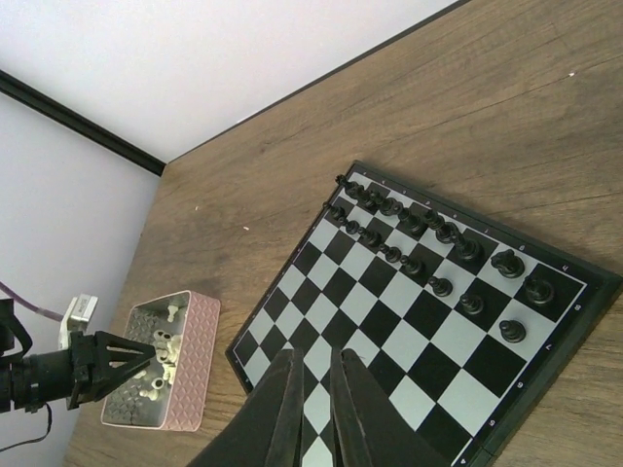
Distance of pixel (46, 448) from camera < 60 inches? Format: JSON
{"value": true}
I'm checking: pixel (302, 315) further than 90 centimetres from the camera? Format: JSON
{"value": false}
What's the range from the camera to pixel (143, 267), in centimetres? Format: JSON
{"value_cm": 76.5}
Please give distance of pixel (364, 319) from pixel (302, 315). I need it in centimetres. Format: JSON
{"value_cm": 8.0}
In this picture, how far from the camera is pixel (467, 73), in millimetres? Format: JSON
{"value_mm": 407}
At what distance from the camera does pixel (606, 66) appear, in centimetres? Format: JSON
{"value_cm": 31.1}
